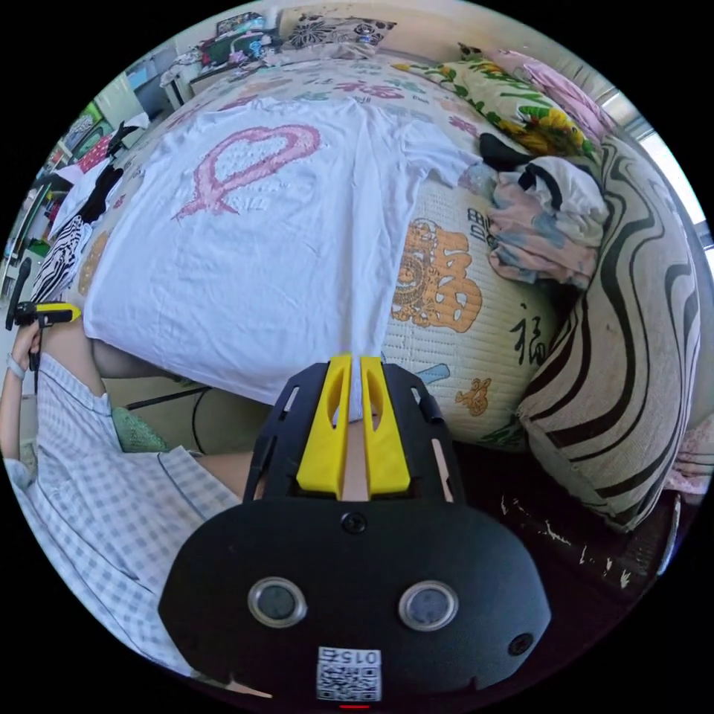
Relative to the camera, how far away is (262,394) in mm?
251

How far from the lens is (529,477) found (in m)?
0.239

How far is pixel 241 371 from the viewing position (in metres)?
0.238

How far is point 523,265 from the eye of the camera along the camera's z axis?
235 mm

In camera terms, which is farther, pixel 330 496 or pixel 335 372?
pixel 335 372

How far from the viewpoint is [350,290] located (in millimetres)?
239

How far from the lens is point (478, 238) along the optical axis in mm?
269

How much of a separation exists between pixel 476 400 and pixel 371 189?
0.339 meters

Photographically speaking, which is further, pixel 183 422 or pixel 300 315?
pixel 183 422

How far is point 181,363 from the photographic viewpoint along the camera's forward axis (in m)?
0.237

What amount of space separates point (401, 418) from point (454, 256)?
0.276 meters

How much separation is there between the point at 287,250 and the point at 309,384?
21.4 cm

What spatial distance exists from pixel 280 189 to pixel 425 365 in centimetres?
32.3

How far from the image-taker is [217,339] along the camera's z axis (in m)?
0.228

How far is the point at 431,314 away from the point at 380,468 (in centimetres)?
22.4

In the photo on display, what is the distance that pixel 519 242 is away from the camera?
236mm

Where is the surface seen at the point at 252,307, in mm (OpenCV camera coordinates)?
(-124, -66, 229)

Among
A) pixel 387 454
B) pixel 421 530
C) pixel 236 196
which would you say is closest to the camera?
pixel 421 530

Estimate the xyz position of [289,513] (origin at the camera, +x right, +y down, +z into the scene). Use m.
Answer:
(-0.018, 0.040, 0.046)

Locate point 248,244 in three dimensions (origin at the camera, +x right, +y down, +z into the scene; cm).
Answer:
(-14.1, -15.4, 22.8)

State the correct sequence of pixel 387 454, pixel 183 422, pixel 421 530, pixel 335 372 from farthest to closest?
pixel 183 422 > pixel 335 372 > pixel 387 454 > pixel 421 530

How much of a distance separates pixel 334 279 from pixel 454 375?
189mm

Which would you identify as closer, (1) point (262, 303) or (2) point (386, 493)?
(2) point (386, 493)
